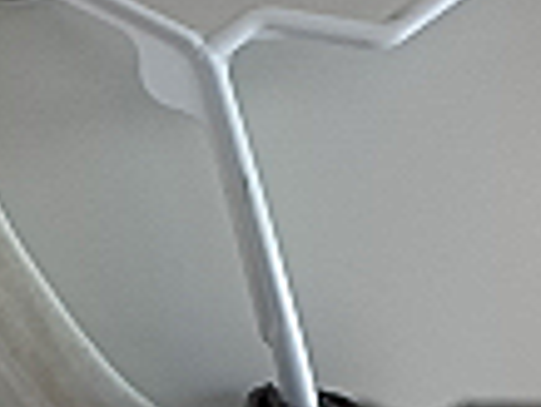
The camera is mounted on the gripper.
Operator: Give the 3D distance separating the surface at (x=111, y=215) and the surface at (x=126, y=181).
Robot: 1.4 cm
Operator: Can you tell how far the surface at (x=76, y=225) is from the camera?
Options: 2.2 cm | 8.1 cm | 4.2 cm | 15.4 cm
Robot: 15.4 cm
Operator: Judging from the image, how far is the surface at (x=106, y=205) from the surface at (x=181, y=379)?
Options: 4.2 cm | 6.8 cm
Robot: 6.8 cm
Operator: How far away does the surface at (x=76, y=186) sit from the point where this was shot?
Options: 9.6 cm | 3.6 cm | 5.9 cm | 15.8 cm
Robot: 15.8 cm
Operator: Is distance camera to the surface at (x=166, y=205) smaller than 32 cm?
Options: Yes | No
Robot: Yes
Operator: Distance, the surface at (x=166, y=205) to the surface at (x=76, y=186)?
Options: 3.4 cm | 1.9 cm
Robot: 3.4 cm
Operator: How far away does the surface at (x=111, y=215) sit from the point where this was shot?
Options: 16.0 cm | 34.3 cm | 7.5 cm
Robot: 16.0 cm
